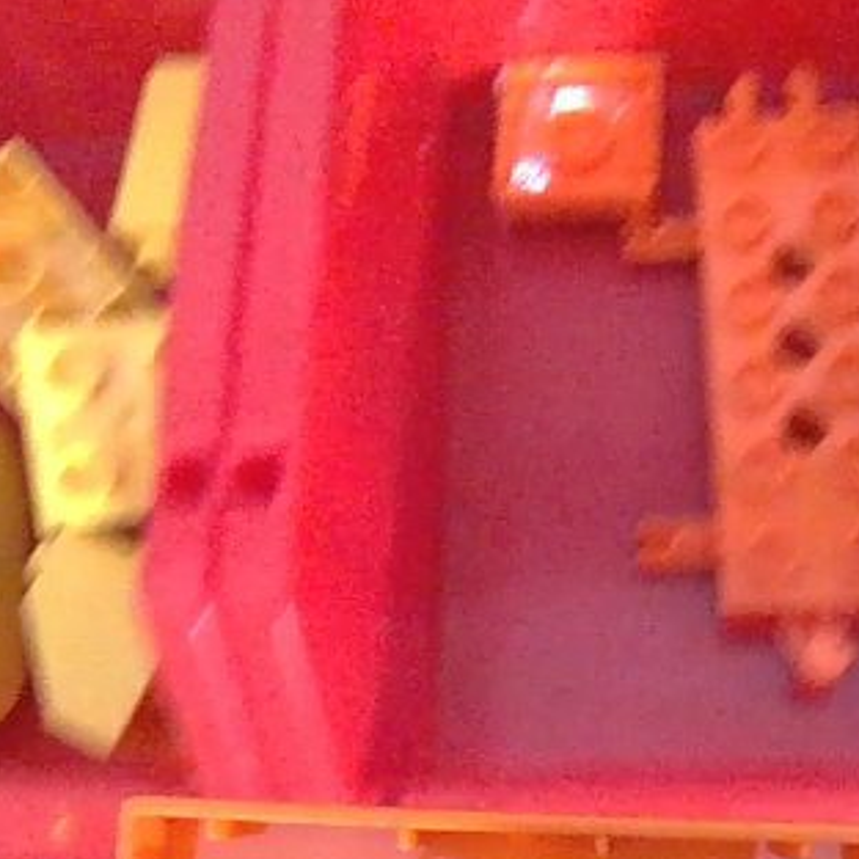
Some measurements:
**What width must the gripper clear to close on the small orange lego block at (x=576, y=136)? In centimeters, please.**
3cm.

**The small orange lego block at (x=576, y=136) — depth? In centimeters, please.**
21cm.

